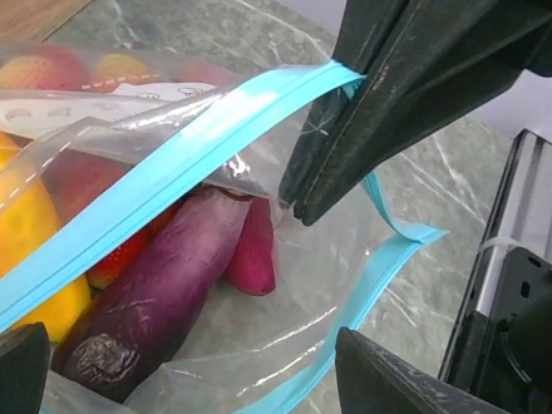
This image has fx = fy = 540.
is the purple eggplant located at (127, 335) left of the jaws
Yes
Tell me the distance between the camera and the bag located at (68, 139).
17.9 centimeters
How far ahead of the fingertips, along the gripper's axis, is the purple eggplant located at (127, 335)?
4.1 centimeters
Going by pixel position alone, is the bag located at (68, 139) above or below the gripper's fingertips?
Above
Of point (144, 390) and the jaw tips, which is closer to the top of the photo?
The jaw tips
